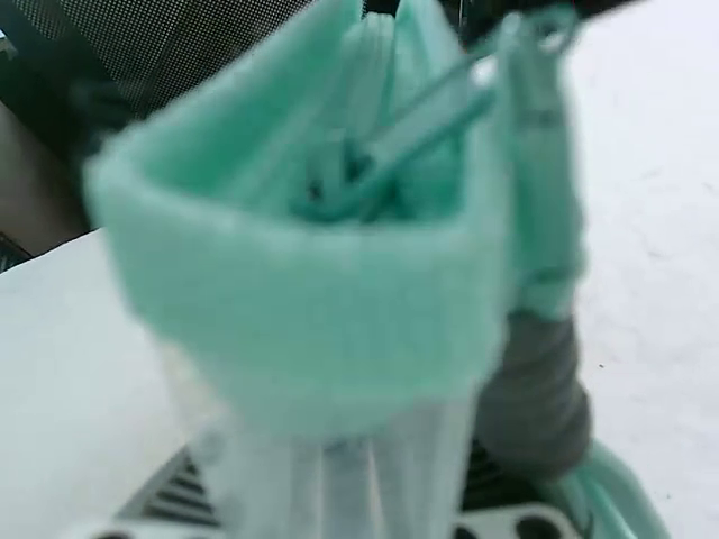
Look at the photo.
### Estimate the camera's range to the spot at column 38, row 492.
276 mm.

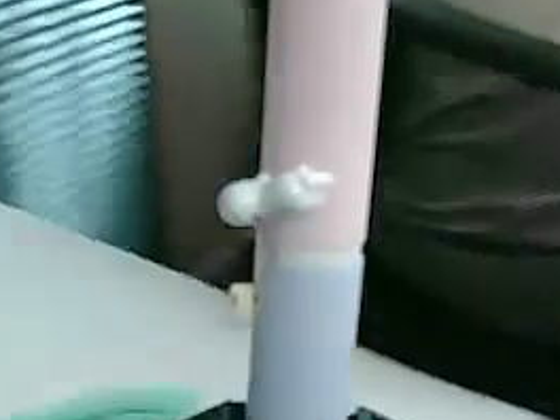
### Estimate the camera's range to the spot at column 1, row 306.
607 mm.

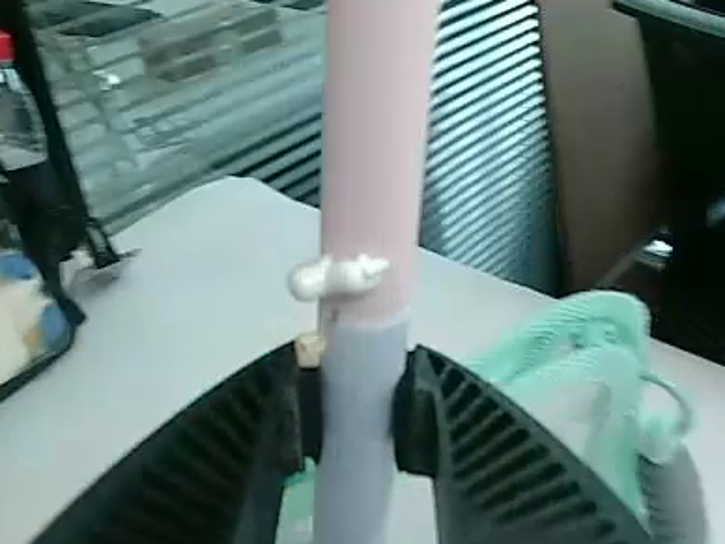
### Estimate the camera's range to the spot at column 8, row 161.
658 mm.

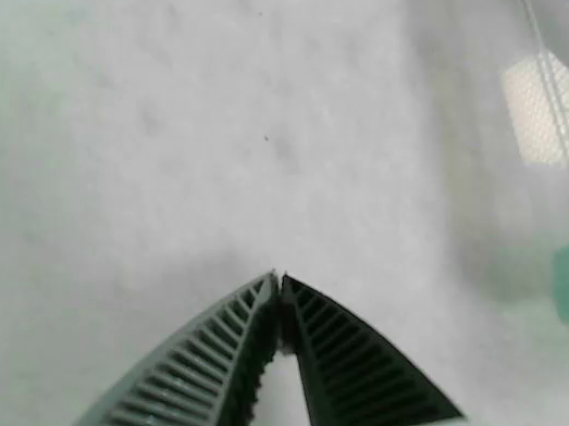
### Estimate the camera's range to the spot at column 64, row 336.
156 mm.

